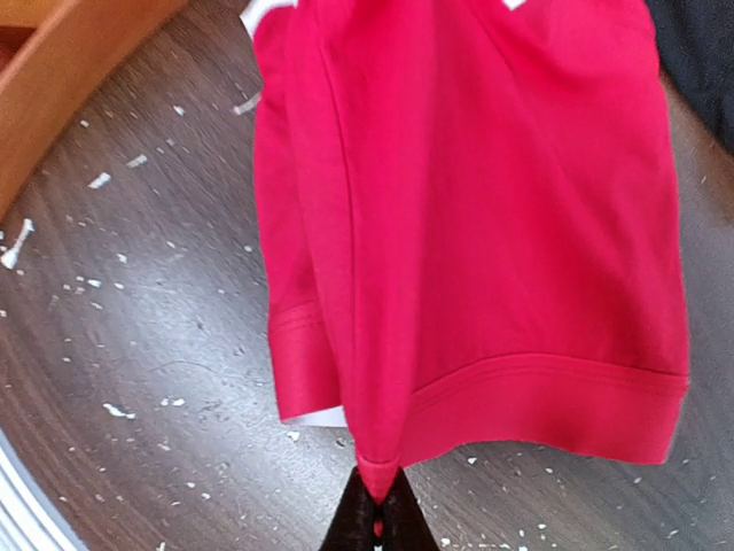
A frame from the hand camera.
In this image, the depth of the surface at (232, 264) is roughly 14.6 centimetres.
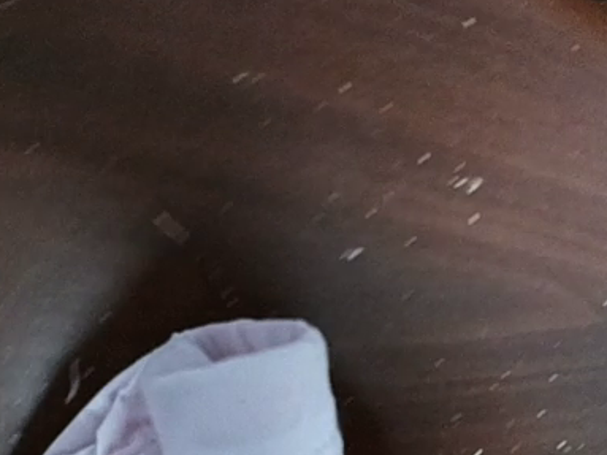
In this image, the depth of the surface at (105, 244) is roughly 16.1 centimetres.
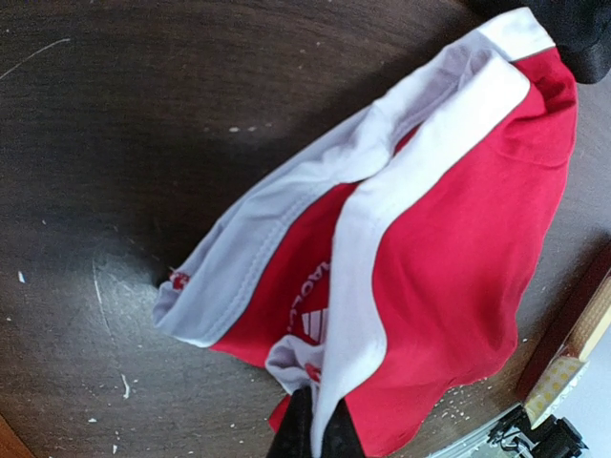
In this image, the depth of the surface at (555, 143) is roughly 12.1 centimetres.
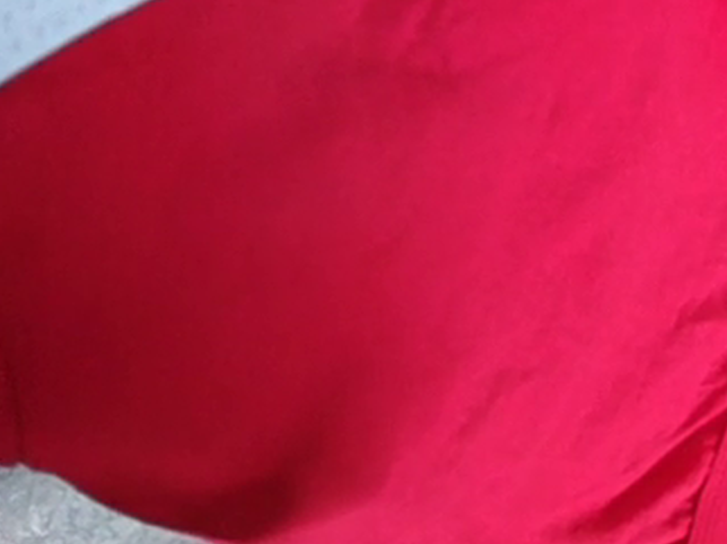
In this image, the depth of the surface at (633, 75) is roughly 13.4 centimetres.
